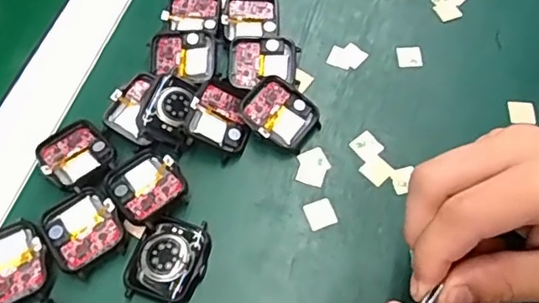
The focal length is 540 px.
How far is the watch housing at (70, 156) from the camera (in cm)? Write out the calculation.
Edge pixels: (46, 178), (105, 136)
True size ~ 4.2 cm
Size in the image = sqrt((105 - 46)**2 + (178 - 136)**2) = 72 px
Depth = focal length * true size / size in the image = 540 * 4.2 / 72 = 31.5 cm
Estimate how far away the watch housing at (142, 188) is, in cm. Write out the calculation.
Edge pixels: (117, 209), (179, 167)
True size ~ 4.3 cm
Size in the image = sqrt((179 - 117)**2 + (209 - 167)**2) = 75 px
Depth = focal length * true size / size in the image = 540 * 4.3 / 75 = 31.0 cm
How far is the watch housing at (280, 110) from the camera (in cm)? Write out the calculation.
Edge pixels: (251, 90), (308, 139)
True size ~ 4.6 cm
Size in the image = sqrt((308 - 251)**2 + (139 - 90)**2) = 75 px
Depth = focal length * true size / size in the image = 540 * 4.6 / 75 = 33.1 cm
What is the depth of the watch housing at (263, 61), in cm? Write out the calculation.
Edge pixels: (228, 63), (297, 63)
True size ~ 4.6 cm
Size in the image = 297 - 228 = 69 px
Depth = focal length * true size / size in the image = 540 * 4.6 / 69 = 36.0 cm
